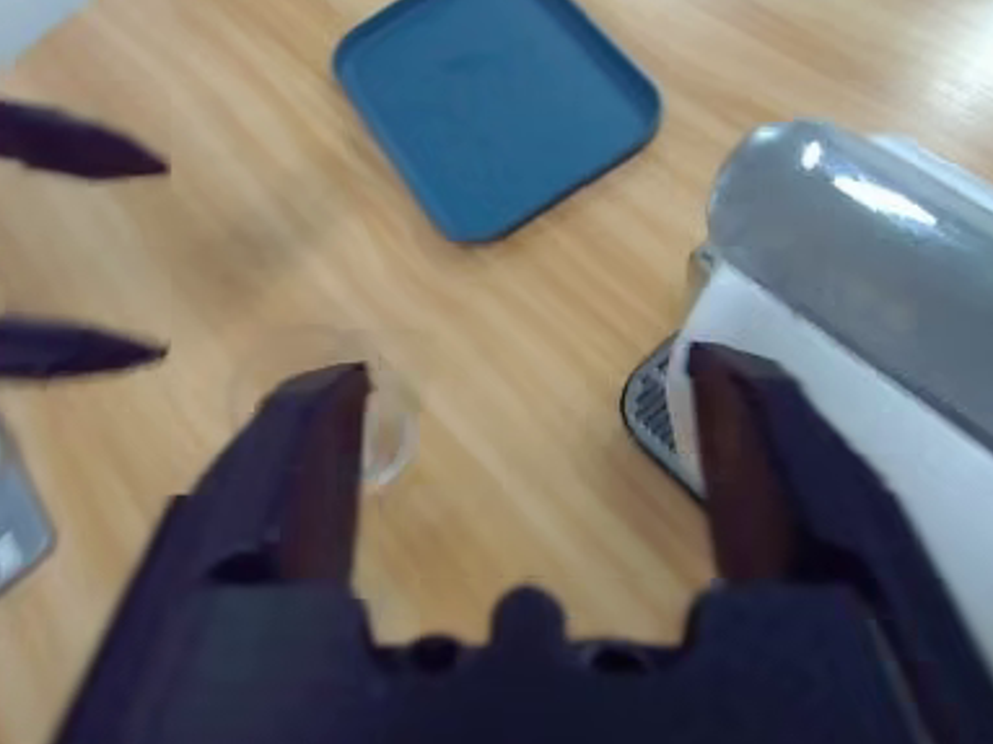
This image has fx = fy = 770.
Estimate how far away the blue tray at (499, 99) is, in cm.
53.6
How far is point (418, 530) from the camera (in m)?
0.423
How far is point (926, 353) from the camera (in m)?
0.172
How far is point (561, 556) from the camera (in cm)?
39.9
